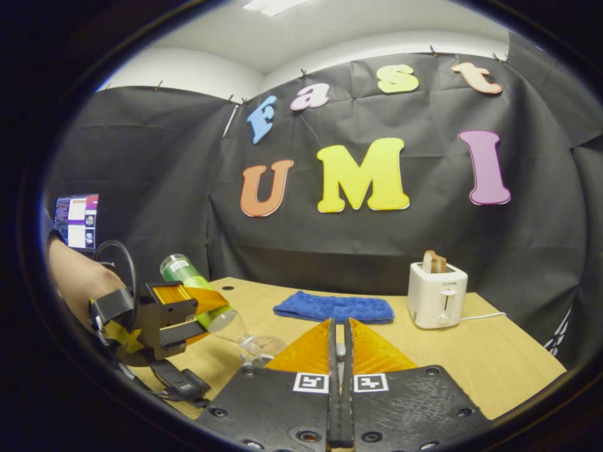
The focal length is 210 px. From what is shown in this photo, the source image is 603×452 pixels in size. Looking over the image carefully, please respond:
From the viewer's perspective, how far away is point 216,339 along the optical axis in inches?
15.57

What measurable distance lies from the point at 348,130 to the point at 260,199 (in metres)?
0.547

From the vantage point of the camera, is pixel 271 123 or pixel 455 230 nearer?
pixel 455 230

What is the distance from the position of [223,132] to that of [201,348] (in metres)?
1.497

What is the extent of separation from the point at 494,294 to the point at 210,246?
4.659 feet

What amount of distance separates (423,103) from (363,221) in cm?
62.3

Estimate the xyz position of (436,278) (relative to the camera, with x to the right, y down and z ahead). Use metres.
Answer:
(0.291, 0.132, 0.352)

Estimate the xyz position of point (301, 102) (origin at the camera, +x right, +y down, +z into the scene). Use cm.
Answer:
(-4.2, -78.4, 93.4)

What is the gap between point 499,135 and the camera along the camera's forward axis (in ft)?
1.172

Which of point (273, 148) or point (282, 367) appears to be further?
point (273, 148)

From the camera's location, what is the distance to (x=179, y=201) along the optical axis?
107.9 centimetres

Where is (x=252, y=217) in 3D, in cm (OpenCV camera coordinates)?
(-24.6, -4.8, 97.5)

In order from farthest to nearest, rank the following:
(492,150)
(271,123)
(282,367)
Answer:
(271,123), (492,150), (282,367)

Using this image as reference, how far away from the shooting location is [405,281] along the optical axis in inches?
22.93

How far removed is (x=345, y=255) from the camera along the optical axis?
2.278 ft

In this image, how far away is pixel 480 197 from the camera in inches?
16.66

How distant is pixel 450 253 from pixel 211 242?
3.965 ft

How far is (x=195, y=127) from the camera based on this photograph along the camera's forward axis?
114.1 cm

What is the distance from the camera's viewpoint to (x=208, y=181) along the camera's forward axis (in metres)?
1.211

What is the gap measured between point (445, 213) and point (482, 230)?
145 millimetres

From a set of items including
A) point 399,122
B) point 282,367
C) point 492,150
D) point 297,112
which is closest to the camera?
point 282,367

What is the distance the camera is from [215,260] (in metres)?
1.118

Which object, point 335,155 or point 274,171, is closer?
point 335,155
